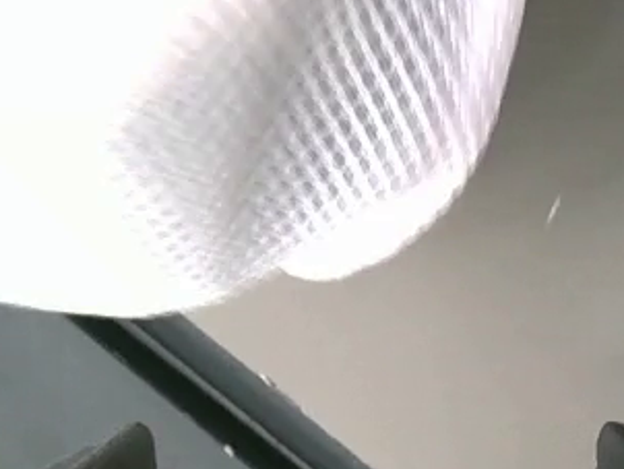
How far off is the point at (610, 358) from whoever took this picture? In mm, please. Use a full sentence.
The camera sees the point at (610, 358) at a depth of 231 mm.

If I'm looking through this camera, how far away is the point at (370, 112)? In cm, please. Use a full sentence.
The distance between the lens and the point at (370, 112) is 14.5 cm.

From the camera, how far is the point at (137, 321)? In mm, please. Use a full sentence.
The point at (137, 321) is at a depth of 329 mm.

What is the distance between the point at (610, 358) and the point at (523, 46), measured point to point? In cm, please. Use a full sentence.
The distance from the point at (610, 358) to the point at (523, 46) is 9.3 cm.

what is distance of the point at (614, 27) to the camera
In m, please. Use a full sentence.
From where the picture was taken, the point at (614, 27) is about 0.201 m away.

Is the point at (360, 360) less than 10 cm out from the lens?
no

